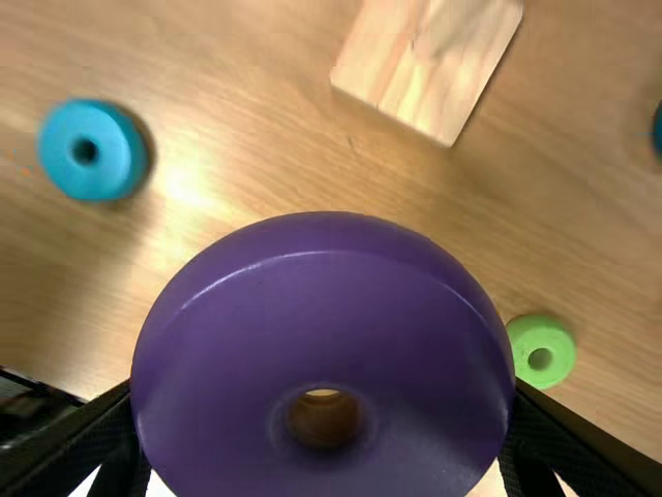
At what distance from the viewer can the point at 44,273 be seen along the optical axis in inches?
11.00

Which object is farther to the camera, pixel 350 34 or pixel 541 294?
pixel 541 294

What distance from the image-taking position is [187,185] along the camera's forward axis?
26.5 cm

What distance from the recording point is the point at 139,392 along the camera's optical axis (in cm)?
7.5

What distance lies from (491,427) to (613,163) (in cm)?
25.6

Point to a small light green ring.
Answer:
(541, 352)

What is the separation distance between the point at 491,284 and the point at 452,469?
21.9cm

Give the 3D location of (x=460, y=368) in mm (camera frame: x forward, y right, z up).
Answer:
(74, 25, -22)

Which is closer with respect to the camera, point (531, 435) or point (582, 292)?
point (531, 435)

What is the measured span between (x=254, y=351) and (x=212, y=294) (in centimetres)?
1.3

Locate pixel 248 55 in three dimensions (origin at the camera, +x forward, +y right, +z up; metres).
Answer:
(0.245, -0.047, 0.120)

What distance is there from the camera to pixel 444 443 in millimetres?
80

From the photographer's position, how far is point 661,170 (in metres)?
0.261

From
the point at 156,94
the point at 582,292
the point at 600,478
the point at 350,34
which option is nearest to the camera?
the point at 600,478

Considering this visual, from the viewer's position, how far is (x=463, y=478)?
83mm

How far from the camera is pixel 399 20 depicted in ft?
0.732

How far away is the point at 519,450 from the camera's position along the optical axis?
0.081 meters

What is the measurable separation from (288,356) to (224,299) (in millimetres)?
15
